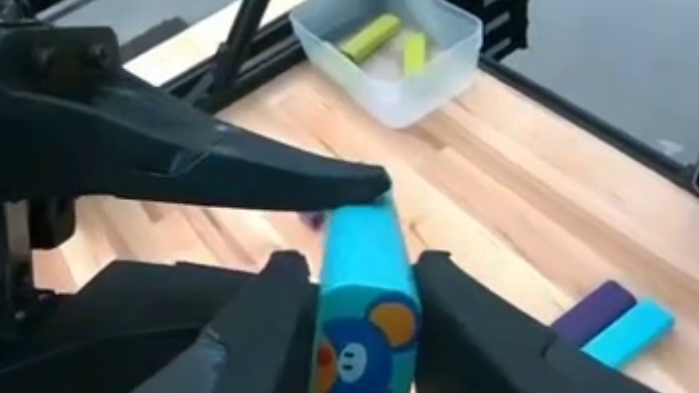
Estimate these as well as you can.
Which one is closer to the lens, point x=140, y=63 or point x=458, y=277, in this image? Reply in plain English.
=> point x=458, y=277
Point x=615, y=226: less than 90 cm from camera?
=> yes
Estimate depth: point x=603, y=202. Answer in cm. Reply in plain English.
=> It's roughly 55.3 cm from the lens.
From where this photo was taken, how far away is point x=432, y=293? Answer in cm. Reply in plain English.
=> Roughly 9.1 cm.
Could you figure out which of point x=629, y=389 and point x=59, y=186 is farther away? Reply in plain English.
=> Point x=59, y=186 is further.
What's the spatial distance between point x=140, y=63 and point x=458, y=277? Answer in cm. Reply in plain English.
=> Close to 78.1 cm.
Estimate, in the real 3D scene, the distance from point x=629, y=389 to point x=432, y=293. Answer in cm. Reply in plain English.
=> I'd say 3.0 cm.
